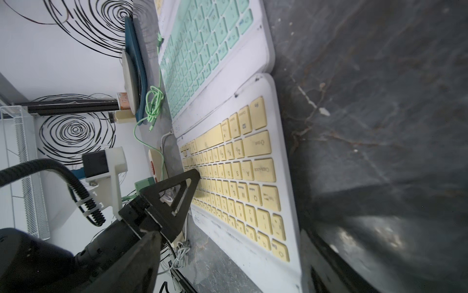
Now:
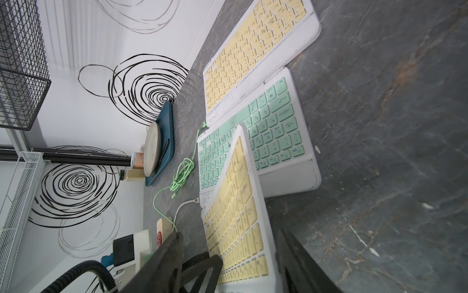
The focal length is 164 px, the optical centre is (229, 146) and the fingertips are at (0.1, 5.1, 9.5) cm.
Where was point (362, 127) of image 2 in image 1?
out of view
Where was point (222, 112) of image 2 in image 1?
[169, 8]
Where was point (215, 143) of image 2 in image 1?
[172, 58]
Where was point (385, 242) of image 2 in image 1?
[339, 92]
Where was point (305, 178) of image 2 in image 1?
[255, 57]
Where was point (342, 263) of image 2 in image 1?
[288, 140]
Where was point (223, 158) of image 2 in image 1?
[180, 73]
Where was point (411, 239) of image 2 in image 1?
[374, 71]
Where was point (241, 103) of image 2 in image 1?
out of view
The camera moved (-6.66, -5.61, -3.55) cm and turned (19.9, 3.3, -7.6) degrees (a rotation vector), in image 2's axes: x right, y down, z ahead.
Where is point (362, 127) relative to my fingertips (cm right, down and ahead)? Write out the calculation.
Match in image 1: out of view, so can't triangulate
Depth: about 14.4 cm
Right of the camera = (x - centre x) * depth / focal length = (362 - 229) * 14.4 / 164 = 11.7 cm
Down from the camera = (y - centre y) * depth / focal length = (127 - 146) * 14.4 / 164 = -1.7 cm
From the fingertips = (right, down, depth) - fingertips = (11.7, -1.7, 14.4) - (0.1, 5.1, 9.5) = (11.6, -6.8, 4.9) cm
Between the fingers? no
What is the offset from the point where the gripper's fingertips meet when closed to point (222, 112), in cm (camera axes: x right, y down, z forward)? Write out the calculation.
Match in image 1: (169, 8)
Lens distortion: small
With the camera's turn undone = (169, 8) rotated by (-19.9, -3.3, 7.6) degrees = (183, 79)
Disparity in x = 183 - 222 = -39 px
Pixels from centre = 183 - 229 = -46 px
Depth = (focal length * move right - pixels from centre * move ahead) / disparity = (164 * (-6.66) - (-46) * (-3.55)) / (-39) = (-1092.24 - 163.3) / (-39) = -1255.54 / (-39) = 32.2 cm
Right of the camera: about -1.3 cm
Down from the camera: about -6.2 cm
From the fingertips = (right, down, depth) - fingertips = (-1.3, -6.2, 32.2) - (0.1, 5.1, 9.5) = (-1.4, -11.3, 22.7) cm
Between the fingers? no
